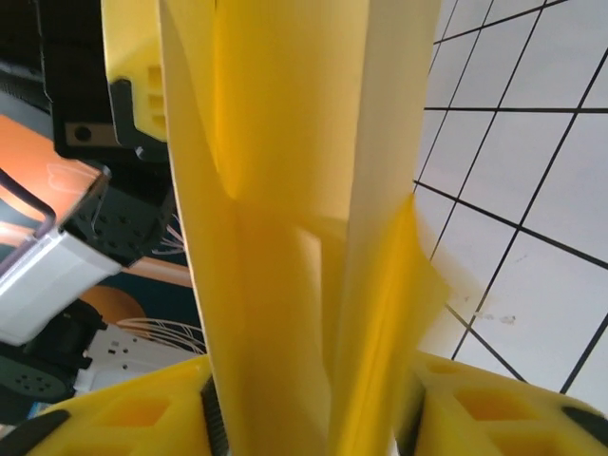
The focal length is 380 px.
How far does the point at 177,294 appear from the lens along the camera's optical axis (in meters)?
0.755

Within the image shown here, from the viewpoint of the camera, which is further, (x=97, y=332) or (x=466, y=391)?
(x=97, y=332)

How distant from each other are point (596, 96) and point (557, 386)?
21.3 centimetres

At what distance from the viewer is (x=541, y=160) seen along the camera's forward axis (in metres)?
0.313

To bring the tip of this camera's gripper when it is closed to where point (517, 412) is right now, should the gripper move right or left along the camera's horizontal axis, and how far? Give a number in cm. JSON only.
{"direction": "right", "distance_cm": 3.4}

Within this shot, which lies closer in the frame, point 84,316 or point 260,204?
point 260,204

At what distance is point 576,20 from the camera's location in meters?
0.317

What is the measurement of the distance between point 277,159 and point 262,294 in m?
0.026

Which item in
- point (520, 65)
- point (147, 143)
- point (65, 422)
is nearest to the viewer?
point (65, 422)

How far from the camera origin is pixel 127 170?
0.247 metres

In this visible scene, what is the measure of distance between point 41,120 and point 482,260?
1.179ft

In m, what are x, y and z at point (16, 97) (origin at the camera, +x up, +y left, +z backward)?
(0.075, 0.161, -0.208)

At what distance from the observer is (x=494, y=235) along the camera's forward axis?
343 mm

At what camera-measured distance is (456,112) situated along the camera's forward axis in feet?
1.502

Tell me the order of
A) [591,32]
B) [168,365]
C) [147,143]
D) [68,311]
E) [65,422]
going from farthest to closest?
[168,365] > [68,311] > [591,32] > [147,143] > [65,422]

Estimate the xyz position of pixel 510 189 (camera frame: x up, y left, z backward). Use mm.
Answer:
(38, -187, -338)

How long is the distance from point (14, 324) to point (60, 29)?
30.5 centimetres

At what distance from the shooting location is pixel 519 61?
0.373 metres

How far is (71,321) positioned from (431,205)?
1.404 feet

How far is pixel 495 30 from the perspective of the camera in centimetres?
42.5

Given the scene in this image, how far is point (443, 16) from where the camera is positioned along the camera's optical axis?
56.3cm

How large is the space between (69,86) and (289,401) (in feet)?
0.480

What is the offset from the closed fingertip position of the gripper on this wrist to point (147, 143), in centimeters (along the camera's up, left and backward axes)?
(6.5, 5.6, -3.7)

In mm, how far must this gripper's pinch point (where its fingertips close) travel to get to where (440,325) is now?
325

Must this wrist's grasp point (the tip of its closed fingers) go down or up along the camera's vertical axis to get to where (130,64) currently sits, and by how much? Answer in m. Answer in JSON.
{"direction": "up", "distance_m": 0.078}

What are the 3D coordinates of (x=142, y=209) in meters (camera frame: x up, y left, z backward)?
(0.015, 0.106, -0.245)

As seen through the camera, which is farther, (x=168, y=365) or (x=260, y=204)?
(x=168, y=365)
